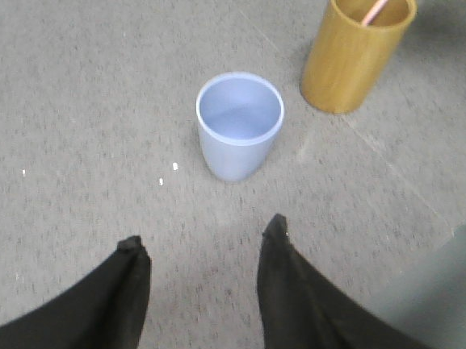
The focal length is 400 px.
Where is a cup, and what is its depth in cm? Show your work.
Pixel: (239, 106)
Edge pixels: (236, 71), (247, 176)
Size in pixels = sqrt((247 - 236)^2 + (176 - 71)^2) = 106 px
True size: about 10.9 cm
Depth = focal length * true size / size in pixels = 400 * 10.9 / 106 = 41.1 cm
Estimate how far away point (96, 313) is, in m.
0.08
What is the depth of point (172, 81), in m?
0.50
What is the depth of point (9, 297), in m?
0.38
